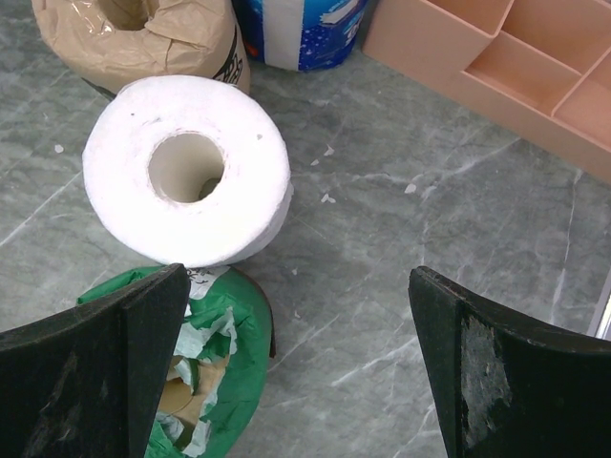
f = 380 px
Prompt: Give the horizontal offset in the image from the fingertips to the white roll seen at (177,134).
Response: From here, 71 millimetres to the left.

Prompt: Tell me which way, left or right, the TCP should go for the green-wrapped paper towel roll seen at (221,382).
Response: Easy: left.

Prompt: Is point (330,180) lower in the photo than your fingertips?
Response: No.

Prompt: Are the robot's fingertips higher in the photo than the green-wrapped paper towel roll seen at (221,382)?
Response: Yes.

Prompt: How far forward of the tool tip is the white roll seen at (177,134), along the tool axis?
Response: 85 millimetres or so.

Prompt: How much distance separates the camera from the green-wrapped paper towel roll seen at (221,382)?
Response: 171 millimetres from the camera.

